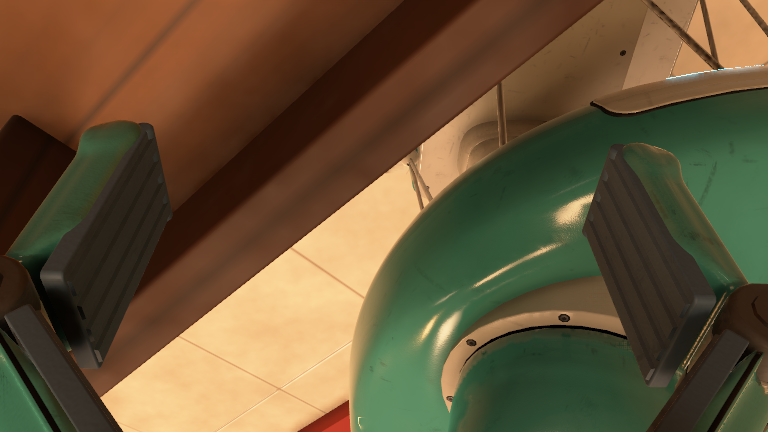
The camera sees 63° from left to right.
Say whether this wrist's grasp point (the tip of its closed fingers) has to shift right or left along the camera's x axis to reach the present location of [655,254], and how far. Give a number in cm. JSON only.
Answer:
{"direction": "right", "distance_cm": 4.8}

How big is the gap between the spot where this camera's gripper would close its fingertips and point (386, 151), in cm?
3.4

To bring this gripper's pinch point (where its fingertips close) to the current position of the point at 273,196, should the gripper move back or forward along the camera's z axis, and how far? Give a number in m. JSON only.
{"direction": "forward", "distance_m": 0.039}

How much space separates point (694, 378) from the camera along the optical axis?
85 millimetres

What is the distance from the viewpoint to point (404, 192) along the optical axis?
1279 mm

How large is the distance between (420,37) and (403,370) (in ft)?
0.887

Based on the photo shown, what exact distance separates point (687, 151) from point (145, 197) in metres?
0.269

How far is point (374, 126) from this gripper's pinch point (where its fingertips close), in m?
0.032

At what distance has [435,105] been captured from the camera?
6.34 inches

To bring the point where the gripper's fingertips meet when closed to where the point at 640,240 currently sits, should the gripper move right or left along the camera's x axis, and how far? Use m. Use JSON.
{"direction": "right", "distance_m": 0.048}

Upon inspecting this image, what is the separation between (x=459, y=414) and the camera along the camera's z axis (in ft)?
1.061

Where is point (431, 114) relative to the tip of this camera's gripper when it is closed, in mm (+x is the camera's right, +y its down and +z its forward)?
(13, -19, 26)

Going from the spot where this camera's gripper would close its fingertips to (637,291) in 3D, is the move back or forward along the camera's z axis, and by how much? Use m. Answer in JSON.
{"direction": "back", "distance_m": 0.020}

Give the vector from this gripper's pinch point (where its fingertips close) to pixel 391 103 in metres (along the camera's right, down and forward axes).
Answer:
(0.002, -0.021, 0.023)

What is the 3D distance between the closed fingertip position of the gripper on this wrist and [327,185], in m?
0.041

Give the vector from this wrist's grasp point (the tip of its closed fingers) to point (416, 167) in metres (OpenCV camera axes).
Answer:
(0.047, -0.062, 0.755)

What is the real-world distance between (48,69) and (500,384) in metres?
0.237

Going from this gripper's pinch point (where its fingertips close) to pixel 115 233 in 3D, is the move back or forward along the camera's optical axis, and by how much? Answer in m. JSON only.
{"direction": "back", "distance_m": 0.024}

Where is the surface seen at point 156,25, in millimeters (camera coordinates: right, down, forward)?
(-67, -56, 182)

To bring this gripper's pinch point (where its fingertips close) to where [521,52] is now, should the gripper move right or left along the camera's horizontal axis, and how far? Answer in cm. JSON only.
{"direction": "right", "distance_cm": 3.4}
